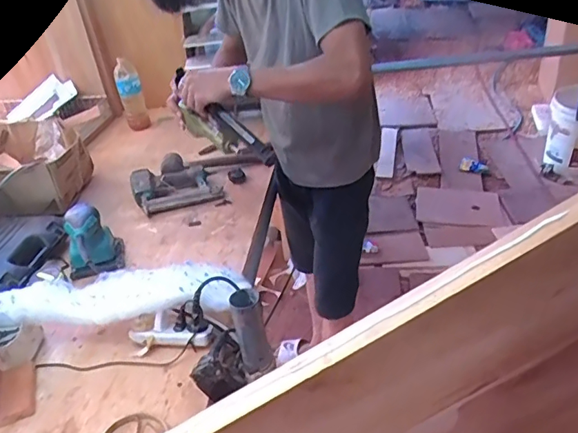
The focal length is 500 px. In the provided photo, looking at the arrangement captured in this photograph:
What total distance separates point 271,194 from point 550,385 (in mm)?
1029

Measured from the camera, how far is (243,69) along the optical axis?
0.911m

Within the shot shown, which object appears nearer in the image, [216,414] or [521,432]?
[216,414]

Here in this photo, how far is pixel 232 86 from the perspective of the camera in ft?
3.085

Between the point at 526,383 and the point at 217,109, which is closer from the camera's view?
the point at 526,383

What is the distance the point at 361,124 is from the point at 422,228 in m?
1.303

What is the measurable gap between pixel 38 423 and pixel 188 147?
95.3 centimetres

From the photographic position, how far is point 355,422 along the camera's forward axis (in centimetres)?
34.2

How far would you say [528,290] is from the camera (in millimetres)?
313

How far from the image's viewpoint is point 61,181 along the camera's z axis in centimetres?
127.5

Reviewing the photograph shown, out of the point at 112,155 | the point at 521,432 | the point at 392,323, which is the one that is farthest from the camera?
the point at 112,155

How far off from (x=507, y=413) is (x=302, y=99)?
746 millimetres

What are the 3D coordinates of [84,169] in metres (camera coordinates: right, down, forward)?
(-0.575, -0.131, 1.417)

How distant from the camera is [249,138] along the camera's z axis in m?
0.916

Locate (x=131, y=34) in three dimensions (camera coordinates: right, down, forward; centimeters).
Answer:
(-56.5, -65.4, 180.8)

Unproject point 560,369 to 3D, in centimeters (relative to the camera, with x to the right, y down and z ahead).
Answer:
(19.8, 11.1, 36.7)

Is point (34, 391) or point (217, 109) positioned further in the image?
point (217, 109)

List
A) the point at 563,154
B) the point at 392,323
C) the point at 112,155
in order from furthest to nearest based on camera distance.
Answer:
the point at 563,154 → the point at 112,155 → the point at 392,323

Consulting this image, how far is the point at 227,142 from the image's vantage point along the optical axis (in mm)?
1021

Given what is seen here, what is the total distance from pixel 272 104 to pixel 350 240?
419 millimetres

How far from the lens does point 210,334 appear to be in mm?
860

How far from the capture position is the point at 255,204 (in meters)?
1.274

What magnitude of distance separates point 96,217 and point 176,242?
0.185 metres
